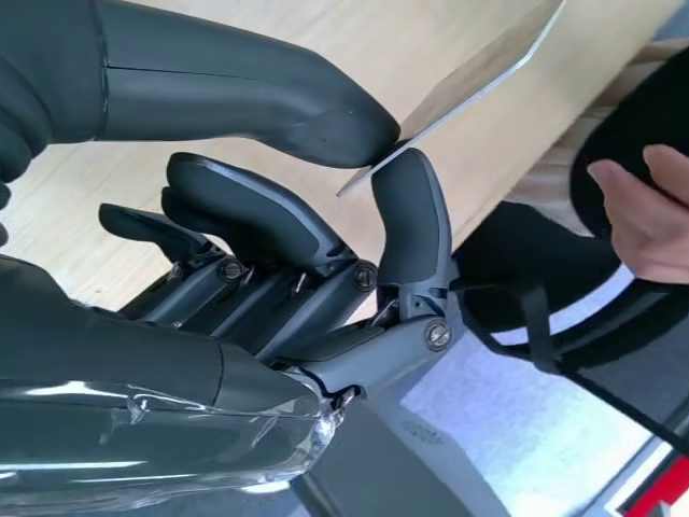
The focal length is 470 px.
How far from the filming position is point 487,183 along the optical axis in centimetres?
53.5

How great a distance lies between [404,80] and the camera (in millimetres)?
461

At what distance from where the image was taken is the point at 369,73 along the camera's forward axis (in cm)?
44.5

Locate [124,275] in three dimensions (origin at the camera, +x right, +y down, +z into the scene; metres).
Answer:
(-0.179, 0.014, 0.396)

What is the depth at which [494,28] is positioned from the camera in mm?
487

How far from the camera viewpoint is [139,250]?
0.394m

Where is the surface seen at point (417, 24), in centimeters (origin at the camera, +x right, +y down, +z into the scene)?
(7.2, -23.1, 45.3)

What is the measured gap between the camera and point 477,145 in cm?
51.7

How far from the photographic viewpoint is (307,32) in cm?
41.1

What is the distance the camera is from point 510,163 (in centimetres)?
54.4

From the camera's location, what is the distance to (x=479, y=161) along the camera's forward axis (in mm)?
524
